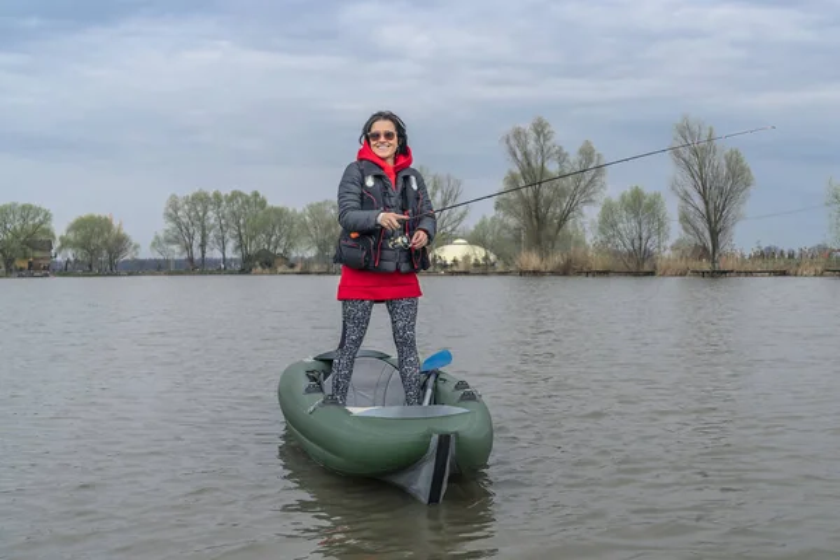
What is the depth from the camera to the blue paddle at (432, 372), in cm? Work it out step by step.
Edge pixels: (448, 349), (422, 405)
True size across the line of sight ≈ 39.1 cm
Size in pixels = √((448 - 422)² + (405 - 349)²) = 62 px
Focal length ≈ 880 px
Distance = focal length × true size / size in pixels = 880 × 39.1 / 62 = 555.0 cm
